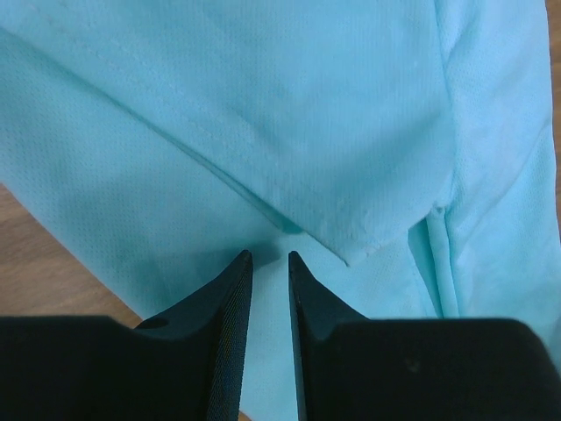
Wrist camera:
Is the spot at 149,128 less than 7 centimetres from the camera?

no

Straight-line distance, the spot at 12,308 to the spot at 341,220, in cm?

Around 13 centimetres.

Tell me how far into the scene the spot at 341,220 sits, measured from the camera. Give it in cm.

Depth: 15 centimetres.

Please tell me whether the spot at 357,243 or the spot at 17,18 is farther from the camera.

The more distant is the spot at 357,243.

